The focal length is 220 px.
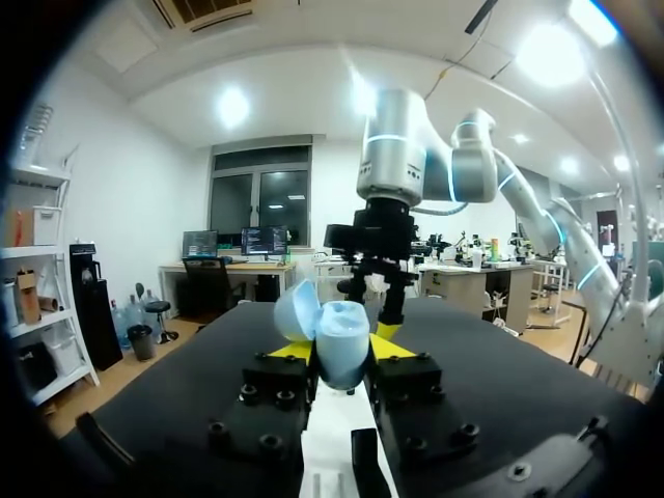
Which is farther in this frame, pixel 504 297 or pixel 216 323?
pixel 504 297

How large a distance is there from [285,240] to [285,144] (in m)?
1.425

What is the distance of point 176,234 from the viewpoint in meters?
2.198

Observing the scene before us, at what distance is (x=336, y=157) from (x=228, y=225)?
5.880 feet

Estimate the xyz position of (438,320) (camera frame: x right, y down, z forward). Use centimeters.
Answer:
(24.0, 16.5, 48.6)

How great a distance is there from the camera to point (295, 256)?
2.552 meters

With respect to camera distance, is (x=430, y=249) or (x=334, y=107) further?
(x=334, y=107)

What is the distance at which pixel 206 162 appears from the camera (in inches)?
107.10

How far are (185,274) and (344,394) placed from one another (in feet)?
9.000

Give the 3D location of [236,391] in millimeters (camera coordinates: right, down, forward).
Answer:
(-137, 179, 217)

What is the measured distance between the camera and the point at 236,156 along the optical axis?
2786mm

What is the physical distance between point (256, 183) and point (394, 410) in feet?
10.461

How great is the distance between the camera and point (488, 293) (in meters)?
1.489

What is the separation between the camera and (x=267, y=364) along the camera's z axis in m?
0.077

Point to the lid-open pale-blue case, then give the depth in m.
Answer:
[342, 334], 0.097 m

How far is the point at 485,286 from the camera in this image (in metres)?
1.381

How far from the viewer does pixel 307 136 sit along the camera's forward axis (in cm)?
272.0
